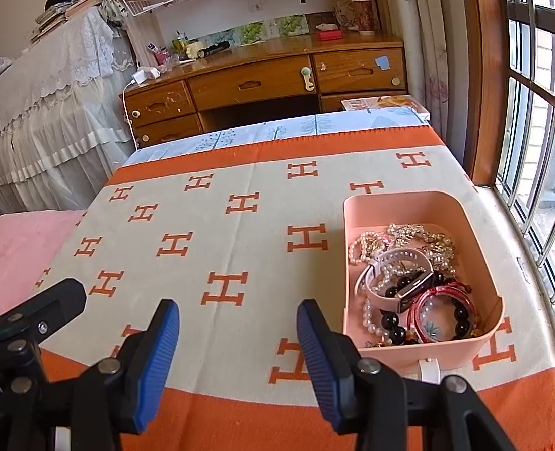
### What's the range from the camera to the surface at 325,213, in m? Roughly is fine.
0.38

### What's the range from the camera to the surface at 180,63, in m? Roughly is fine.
1.33

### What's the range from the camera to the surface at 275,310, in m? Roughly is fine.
0.29

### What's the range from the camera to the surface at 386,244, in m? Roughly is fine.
0.31

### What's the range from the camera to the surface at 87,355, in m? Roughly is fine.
0.27

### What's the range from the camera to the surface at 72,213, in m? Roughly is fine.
0.82

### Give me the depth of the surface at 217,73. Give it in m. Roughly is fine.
1.07

